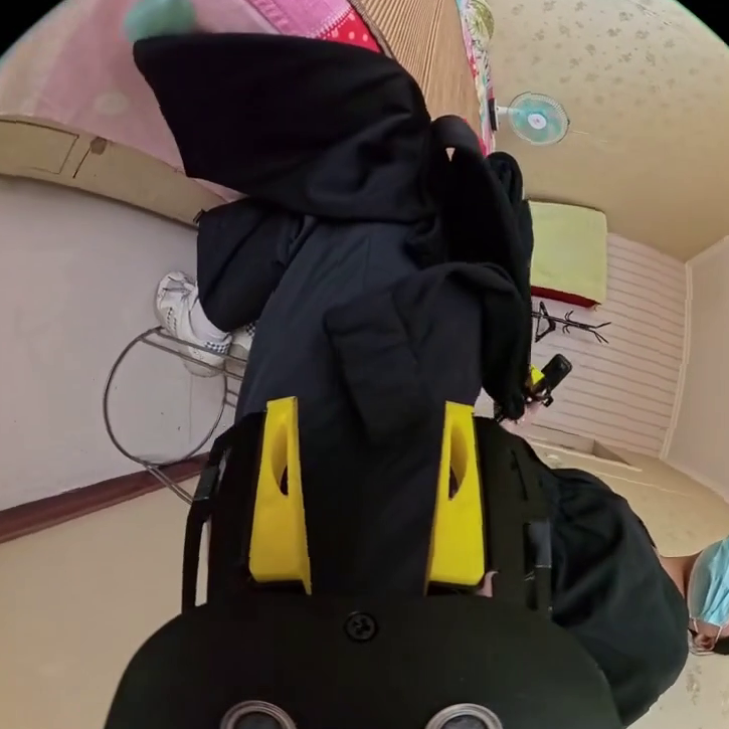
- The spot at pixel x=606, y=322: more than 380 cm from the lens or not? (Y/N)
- N.
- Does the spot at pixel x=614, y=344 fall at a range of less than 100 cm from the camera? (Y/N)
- N.
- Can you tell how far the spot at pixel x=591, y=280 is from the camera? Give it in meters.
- Approx. 2.090 m.
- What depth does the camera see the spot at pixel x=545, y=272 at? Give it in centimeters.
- Approx. 228.0 cm.
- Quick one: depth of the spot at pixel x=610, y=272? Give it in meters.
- Approx. 2.221 m.
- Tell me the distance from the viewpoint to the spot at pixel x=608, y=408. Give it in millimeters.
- Approx. 2276 mm.
